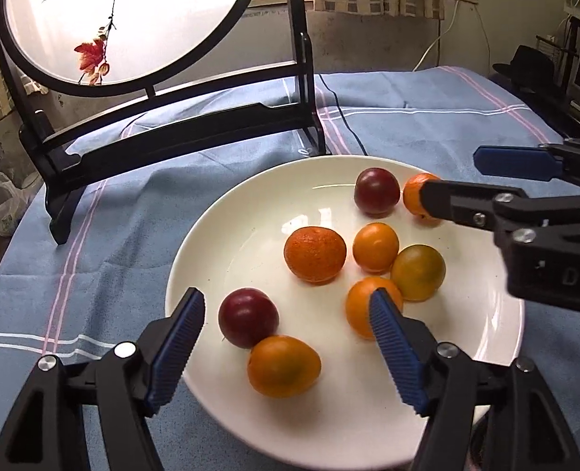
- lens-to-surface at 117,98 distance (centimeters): 83.4
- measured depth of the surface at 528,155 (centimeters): 11.6
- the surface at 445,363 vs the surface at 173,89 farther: surface at 173,89
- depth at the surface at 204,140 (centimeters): 31.3
